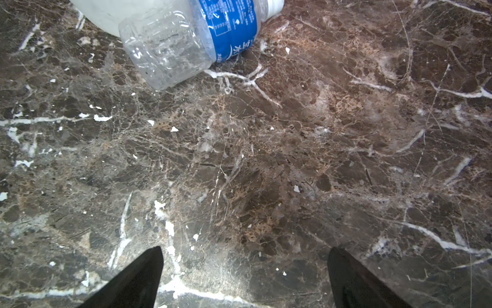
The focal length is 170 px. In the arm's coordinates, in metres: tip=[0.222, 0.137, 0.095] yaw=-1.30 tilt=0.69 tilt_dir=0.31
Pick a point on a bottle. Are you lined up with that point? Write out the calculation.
Bottle: pixel (187, 34)
Spot straight below the gripper: (244, 231)
Error right in the picture ≈ -0.049 m
Error up in the picture ≈ 0.163 m
Picture right, in the arm's axes = (cos(yaw), sin(yaw)) = (cos(-1.30), sin(-1.30)) = (0.267, -0.964)
Picture up, in the arm's axes = (-sin(yaw), cos(yaw)) = (0.964, 0.267)
Move = error right × picture right + error up × picture up = -0.049 × (0.267, -0.964) + 0.163 × (0.964, 0.267) = (0.144, 0.091) m
New position = tip + move = (0.222, 0.137) + (0.144, 0.091) = (0.366, 0.228) m
Length of the move = √(0.144² + 0.091²) = 0.170 m
Lined up (within 0.02 m)? 0.170 ≥ 0.02, so no
